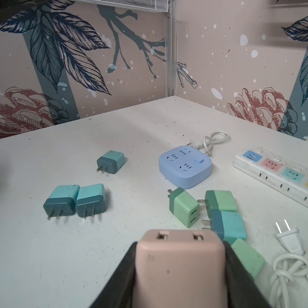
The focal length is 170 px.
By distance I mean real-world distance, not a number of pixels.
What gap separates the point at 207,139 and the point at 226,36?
1.320ft

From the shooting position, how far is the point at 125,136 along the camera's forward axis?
1.744 feet

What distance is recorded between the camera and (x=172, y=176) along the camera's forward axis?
0.346 meters

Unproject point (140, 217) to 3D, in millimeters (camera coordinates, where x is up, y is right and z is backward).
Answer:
(-100, -19, -297)

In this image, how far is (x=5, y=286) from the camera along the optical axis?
0.239 m

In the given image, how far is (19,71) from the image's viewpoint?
1.916 feet

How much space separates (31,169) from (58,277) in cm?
26.2

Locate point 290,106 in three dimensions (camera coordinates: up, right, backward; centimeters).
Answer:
(14.6, 44.6, -50.1)

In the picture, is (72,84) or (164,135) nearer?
(164,135)

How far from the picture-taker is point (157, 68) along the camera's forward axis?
83.6 cm

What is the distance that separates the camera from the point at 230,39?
0.598m

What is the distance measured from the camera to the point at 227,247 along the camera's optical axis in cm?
8.1

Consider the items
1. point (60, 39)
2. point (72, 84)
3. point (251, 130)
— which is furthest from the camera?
point (72, 84)

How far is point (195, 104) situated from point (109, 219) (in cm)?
60.2

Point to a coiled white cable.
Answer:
(289, 266)

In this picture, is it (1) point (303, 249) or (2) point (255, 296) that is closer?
(2) point (255, 296)

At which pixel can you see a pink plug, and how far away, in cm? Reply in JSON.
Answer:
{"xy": [180, 263], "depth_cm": 7.3}

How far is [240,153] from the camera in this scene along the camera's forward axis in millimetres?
376

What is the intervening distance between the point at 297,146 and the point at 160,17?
0.726 m

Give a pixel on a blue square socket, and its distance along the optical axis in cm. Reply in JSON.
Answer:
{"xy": [185, 166], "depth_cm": 34.9}
